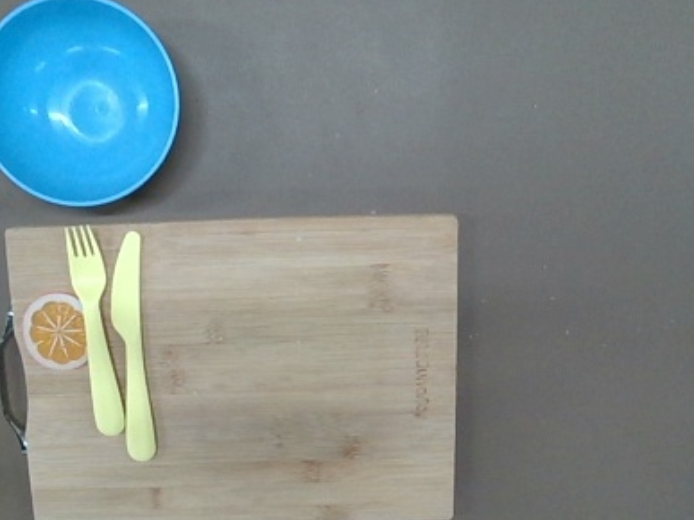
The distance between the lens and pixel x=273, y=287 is 508 mm.
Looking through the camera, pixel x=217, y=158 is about 507 mm away.
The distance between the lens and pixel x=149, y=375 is 506 mm.
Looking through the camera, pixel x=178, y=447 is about 515 mm away.
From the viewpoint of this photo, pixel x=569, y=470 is 556 mm away.
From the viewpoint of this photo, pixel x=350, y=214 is 520 mm away.
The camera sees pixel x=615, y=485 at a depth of 561 mm.
